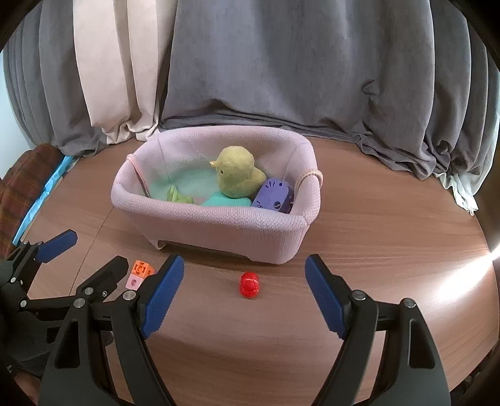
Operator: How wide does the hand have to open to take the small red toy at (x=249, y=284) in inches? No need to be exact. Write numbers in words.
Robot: One inch
